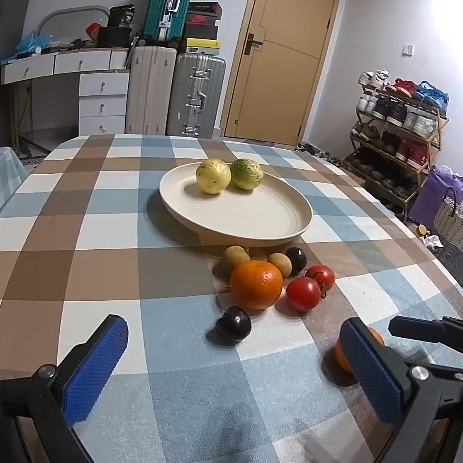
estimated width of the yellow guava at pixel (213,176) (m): 0.053
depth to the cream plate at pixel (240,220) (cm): 35.3
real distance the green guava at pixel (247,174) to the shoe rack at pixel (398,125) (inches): 68.6
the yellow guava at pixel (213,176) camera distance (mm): 360
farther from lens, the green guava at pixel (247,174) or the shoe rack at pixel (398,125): shoe rack
